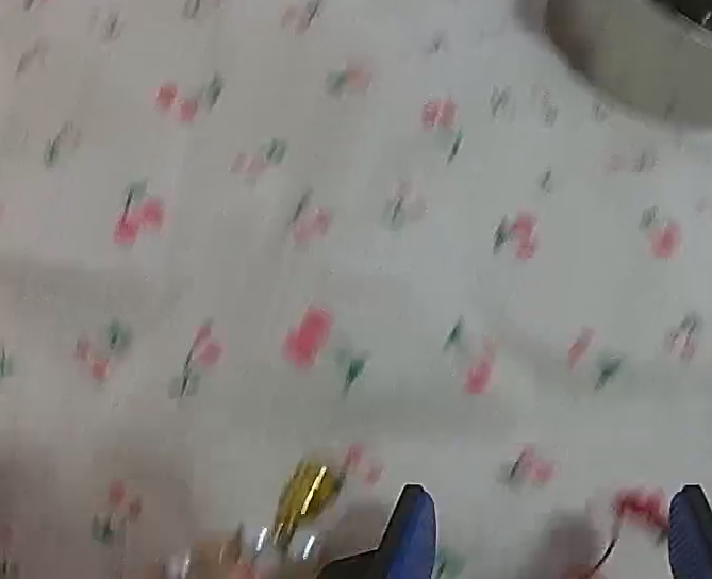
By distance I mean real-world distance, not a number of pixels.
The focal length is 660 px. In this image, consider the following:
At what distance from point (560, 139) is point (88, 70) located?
15.6cm

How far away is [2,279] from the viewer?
0.14 m

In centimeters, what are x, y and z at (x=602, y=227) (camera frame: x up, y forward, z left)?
(1.9, 18.2, -7.1)

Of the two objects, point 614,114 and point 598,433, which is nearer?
point 598,433

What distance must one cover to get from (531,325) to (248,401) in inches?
2.83

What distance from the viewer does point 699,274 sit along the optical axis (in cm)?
17.7

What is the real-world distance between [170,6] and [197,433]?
5.17 inches

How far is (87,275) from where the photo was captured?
0.15 metres

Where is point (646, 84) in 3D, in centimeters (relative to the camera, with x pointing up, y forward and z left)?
(8.4, 23.3, -11.0)

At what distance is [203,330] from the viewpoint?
147 mm

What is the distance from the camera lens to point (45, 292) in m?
0.15

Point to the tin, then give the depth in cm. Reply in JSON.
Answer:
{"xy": [668, 17], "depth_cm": 20.6}

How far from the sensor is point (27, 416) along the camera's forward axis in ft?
0.44

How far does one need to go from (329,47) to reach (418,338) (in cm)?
9.3

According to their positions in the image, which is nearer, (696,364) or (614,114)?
(696,364)

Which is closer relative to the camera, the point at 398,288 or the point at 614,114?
the point at 398,288

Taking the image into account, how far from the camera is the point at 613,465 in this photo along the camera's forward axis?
0.14 metres

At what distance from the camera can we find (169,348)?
14.5 cm
